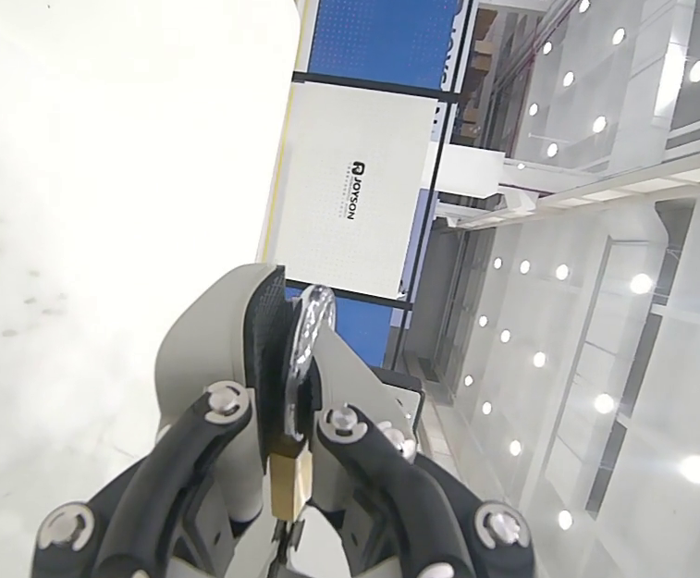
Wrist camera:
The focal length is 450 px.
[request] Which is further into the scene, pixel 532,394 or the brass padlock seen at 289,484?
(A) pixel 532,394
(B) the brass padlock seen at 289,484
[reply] (A) pixel 532,394
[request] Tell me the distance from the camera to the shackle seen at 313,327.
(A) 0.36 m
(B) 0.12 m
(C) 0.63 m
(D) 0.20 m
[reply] (B) 0.12 m
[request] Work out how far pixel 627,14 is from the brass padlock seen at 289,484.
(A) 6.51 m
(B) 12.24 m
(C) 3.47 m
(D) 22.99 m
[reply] (A) 6.51 m
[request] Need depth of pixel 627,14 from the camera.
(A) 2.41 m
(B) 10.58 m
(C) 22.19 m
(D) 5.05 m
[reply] (D) 5.05 m
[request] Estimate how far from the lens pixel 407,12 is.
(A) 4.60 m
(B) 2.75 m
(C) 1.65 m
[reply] (B) 2.75 m
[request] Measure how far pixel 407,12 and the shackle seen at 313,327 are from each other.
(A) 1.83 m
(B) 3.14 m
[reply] (B) 3.14 m
